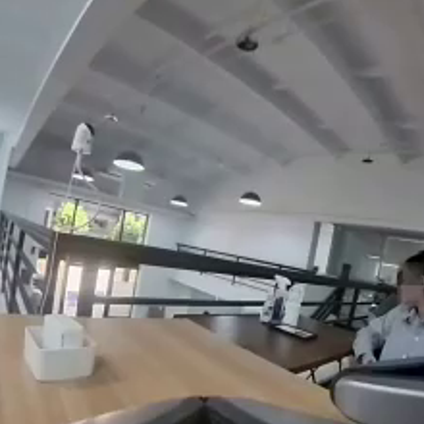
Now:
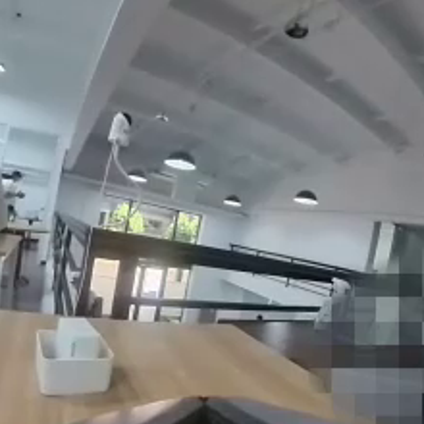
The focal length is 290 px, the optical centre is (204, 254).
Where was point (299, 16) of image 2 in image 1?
[251, 29]
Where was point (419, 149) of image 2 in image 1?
[357, 155]
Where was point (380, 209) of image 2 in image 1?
[321, 210]
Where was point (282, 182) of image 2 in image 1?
[227, 183]
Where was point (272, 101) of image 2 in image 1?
[221, 106]
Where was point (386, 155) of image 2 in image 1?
[327, 160]
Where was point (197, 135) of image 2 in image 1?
[146, 136]
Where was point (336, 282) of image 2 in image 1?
[278, 279]
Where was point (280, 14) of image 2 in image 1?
[233, 25]
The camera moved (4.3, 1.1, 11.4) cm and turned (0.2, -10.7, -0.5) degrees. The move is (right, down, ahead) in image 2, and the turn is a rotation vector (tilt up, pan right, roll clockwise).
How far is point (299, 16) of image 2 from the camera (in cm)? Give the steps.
Same point in image 1: (251, 29)
Lens distortion: too large to triangulate
Estimated depth ≈ 208.3 cm
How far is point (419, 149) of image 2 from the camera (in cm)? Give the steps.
Same point in image 1: (357, 155)
Lens distortion: too large to triangulate
Estimated depth ≈ 459.0 cm
